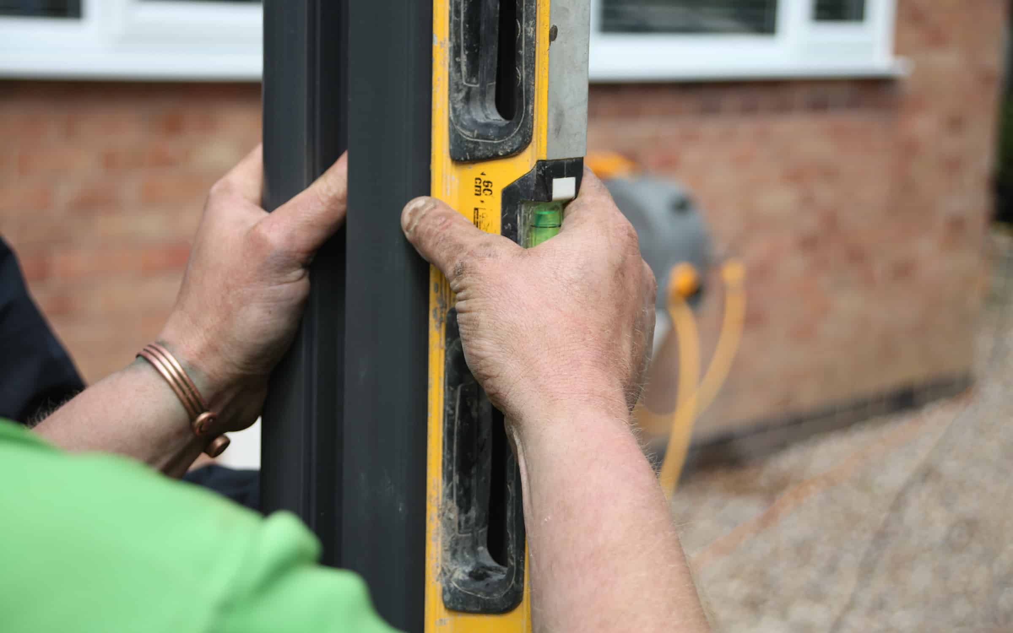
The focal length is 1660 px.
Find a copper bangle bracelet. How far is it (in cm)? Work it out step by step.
Position in the image: (185, 395)
Edges: (151, 343), (223, 451)
Apparent size = sqrt((223 - 151)**2 + (451 - 343)**2) = 130 px
Physical size ~ 6.8 cm
Depth = focal length * physical size / apparent size = 1660 * 6.8 / 130 = 86.8 cm
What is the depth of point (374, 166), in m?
0.80
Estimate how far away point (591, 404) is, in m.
0.78
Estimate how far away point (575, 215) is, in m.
0.80
